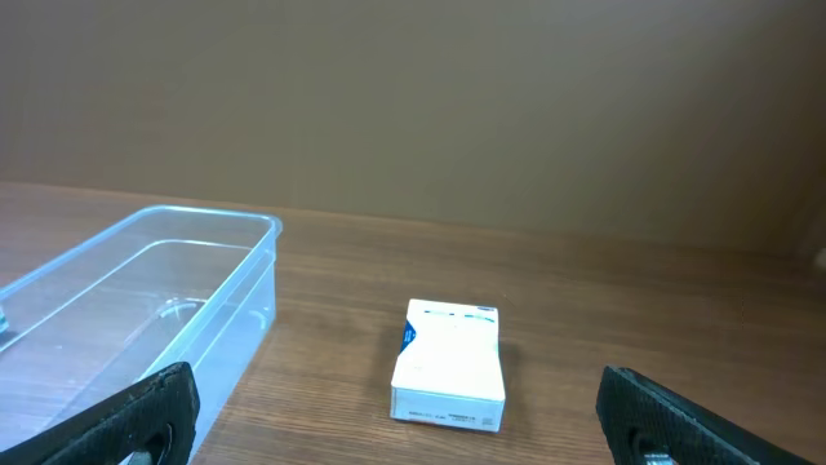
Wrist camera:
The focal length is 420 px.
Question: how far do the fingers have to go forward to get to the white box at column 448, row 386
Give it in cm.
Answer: I'd say 15.1 centimetres.

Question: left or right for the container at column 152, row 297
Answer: My answer: left.

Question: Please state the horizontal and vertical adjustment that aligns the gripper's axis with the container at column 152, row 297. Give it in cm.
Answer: Go 24.0 centimetres left and 14.6 centimetres down.

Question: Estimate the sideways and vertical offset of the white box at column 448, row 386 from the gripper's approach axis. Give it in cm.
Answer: It's 2.7 centimetres right and 15.1 centimetres down.

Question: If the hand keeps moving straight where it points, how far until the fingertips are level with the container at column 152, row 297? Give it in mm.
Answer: Roughly 252 millimetres.

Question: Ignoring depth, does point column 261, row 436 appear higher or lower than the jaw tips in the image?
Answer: In the image, point column 261, row 436 appears lower than the jaw tips.

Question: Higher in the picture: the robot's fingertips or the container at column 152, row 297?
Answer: The container at column 152, row 297 is higher in the picture.

